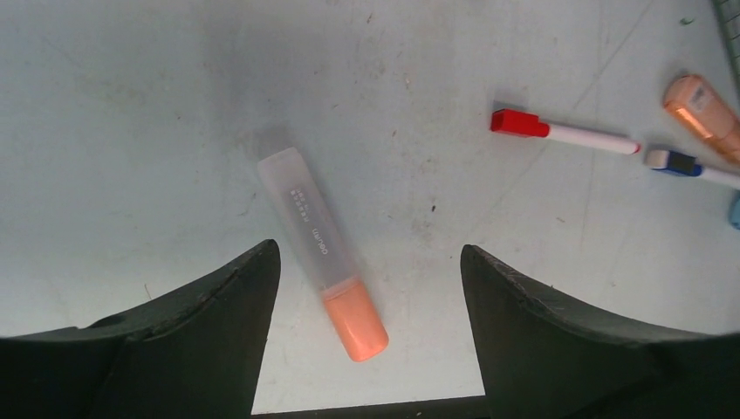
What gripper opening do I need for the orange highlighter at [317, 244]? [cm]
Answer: 2.3 centimeters
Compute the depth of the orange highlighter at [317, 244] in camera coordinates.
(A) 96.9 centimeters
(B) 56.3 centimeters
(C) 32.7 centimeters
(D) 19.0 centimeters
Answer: (D) 19.0 centimeters
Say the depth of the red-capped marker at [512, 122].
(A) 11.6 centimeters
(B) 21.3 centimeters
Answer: (B) 21.3 centimeters
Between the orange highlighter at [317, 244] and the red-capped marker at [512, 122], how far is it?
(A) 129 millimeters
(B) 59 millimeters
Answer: (A) 129 millimeters
